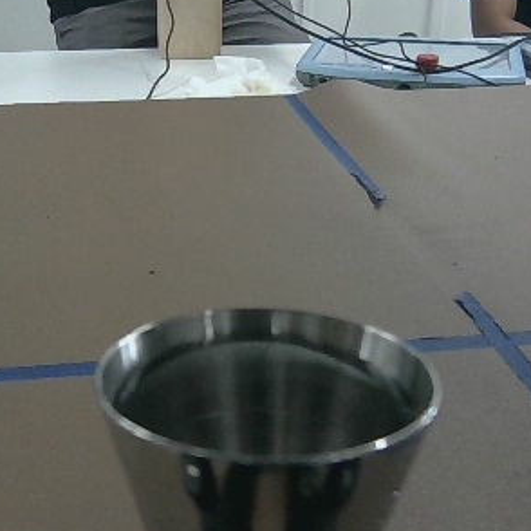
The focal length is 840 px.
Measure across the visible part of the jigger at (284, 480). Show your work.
Physical size ≈ 4.9 cm
Edge pixels: (129, 480), (401, 480)
Size in the image = 401 − 129 = 272 px
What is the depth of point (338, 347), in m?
0.18
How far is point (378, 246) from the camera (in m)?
0.45
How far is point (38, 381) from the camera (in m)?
0.34
